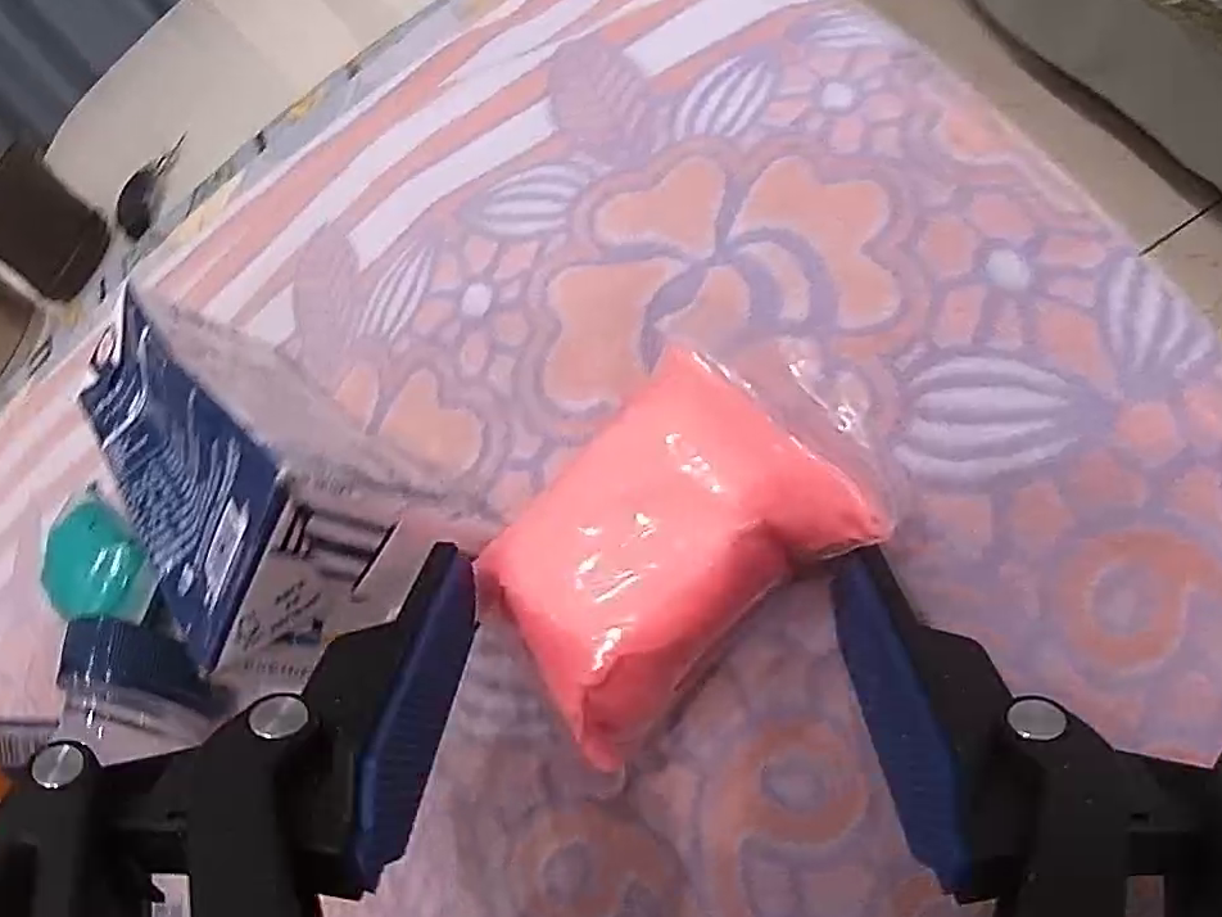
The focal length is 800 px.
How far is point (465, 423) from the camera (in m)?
0.18
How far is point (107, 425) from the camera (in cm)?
15.1
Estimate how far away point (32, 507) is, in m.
0.28
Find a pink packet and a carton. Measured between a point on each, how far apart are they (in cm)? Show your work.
Pink packet: pixel (678, 556), depth ~ 10.6 cm
Carton: pixel (190, 492), depth ~ 11.9 cm
Difference across the image ~ 8.4 cm
Depth difference = 11.9 - 10.6 = 1.3 cm
Total distance = sqrt(difference across the image**2 + depth difference**2) = sqrt(8.4**2 + 1.3**2) = 8.5 cm
